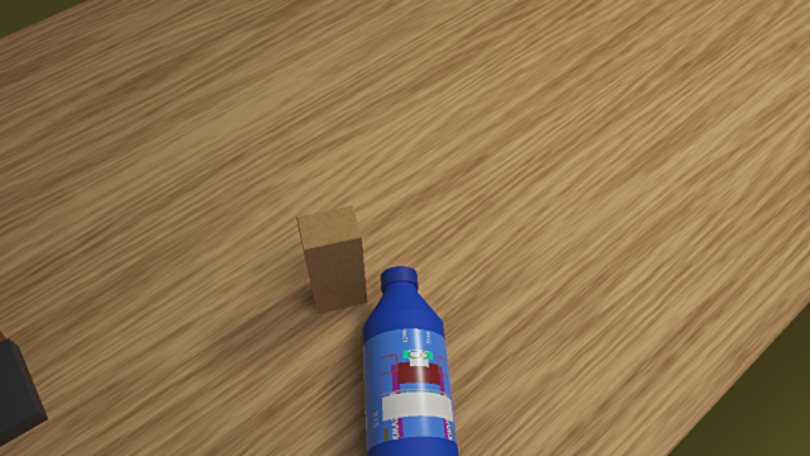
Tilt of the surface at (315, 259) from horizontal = 90 deg
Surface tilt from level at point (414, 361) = 9 deg
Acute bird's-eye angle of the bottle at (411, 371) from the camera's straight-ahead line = 5 deg
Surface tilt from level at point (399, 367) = 11 deg
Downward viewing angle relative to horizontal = 56 deg
